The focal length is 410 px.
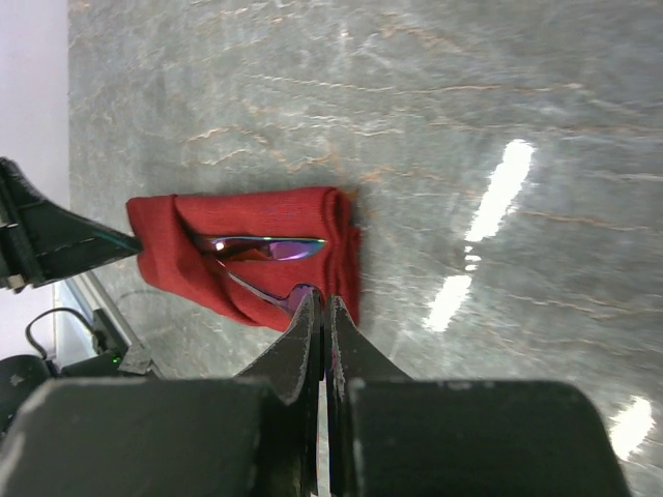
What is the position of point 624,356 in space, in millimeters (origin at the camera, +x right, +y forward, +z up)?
(110, 149, -40)

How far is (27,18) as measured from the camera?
0.510m

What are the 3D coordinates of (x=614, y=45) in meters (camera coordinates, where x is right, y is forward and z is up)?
(0.098, 0.138, 0.070)

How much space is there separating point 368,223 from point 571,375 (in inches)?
4.58

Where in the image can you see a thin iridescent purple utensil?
(298, 296)

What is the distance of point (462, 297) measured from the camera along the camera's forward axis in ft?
0.623

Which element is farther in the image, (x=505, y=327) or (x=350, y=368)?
(x=505, y=327)

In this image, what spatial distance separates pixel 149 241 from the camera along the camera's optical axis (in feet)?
1.144

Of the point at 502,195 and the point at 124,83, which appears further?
the point at 124,83

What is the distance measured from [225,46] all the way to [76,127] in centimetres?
34.7

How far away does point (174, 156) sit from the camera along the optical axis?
0.353 m

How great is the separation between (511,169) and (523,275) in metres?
0.045

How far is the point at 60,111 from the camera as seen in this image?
55.0 cm

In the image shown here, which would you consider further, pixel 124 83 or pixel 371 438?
pixel 124 83

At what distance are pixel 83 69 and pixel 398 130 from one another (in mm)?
448

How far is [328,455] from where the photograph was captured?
5.6cm

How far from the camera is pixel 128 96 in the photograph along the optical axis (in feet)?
1.304

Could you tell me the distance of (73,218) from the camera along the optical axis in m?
0.327
